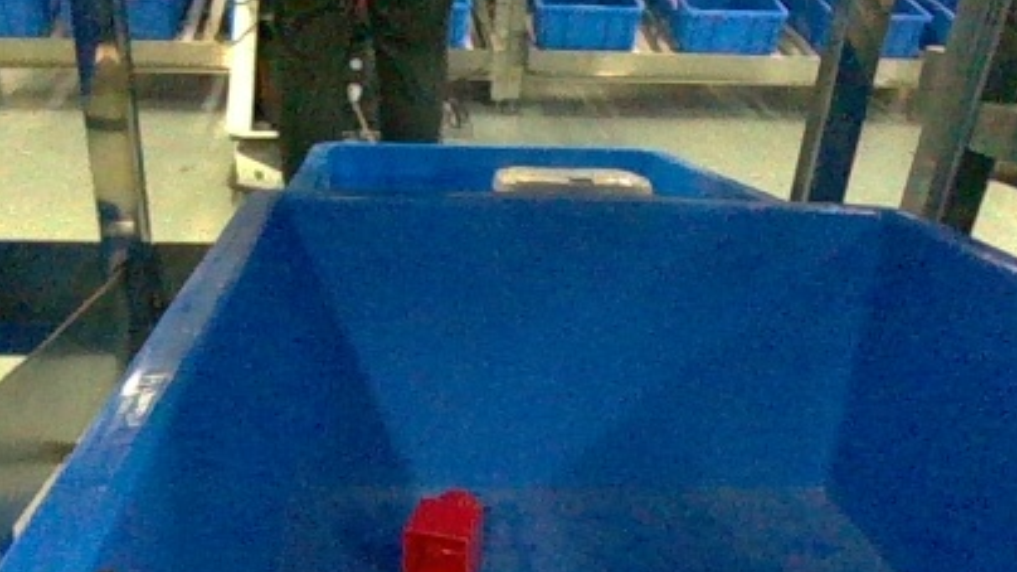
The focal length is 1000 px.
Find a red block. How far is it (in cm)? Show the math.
Pixel: (444, 527)
Edge pixels: (404, 543), (479, 543)
Span in pixels = 479 − 404 = 75 px
Actual span ≈ 3.6 cm
Depth = focal length × actual span / span in pixels = 1000 × 3.6 / 75 = 48.0 cm
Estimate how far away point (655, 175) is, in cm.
92.0
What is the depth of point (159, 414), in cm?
26.1
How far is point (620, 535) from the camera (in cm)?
53.4
